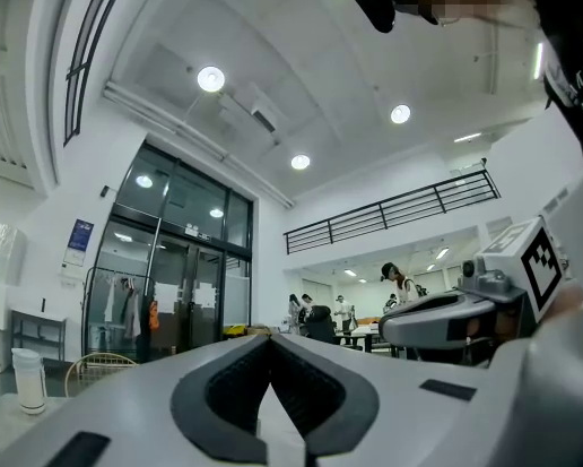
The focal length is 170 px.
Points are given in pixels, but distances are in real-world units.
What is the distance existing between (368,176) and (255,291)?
4.80 metres

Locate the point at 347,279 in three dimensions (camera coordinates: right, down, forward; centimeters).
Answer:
(252.1, 201.9, 733.4)

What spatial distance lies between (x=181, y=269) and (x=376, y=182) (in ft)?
18.50

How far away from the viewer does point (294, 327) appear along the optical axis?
3972 millimetres

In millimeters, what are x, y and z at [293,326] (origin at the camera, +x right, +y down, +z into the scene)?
(87, 2354, 3975)

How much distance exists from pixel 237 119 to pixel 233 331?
4.86 metres

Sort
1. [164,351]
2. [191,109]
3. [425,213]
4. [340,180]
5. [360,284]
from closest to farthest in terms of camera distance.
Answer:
1. [164,351]
2. [191,109]
3. [425,213]
4. [340,180]
5. [360,284]

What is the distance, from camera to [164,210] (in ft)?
9.63

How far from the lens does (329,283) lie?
759.3cm

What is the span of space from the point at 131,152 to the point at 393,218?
237.28 inches

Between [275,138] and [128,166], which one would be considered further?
[275,138]

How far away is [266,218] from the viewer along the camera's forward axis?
519.5cm

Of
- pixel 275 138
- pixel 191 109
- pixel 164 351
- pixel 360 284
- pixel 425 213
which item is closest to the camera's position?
pixel 164 351

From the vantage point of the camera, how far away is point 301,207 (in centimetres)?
604.0

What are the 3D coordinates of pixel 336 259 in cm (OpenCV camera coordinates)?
(124.1, 70.3, 465.7)

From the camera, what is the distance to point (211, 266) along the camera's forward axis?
3.54 meters

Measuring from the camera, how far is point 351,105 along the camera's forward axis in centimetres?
415.0

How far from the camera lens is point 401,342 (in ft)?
0.41

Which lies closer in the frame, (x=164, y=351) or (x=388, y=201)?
(x=164, y=351)

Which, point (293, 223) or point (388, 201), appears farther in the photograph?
point (293, 223)

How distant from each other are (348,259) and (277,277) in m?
2.10

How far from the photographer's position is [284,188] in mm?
6403

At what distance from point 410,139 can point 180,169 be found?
22.059ft
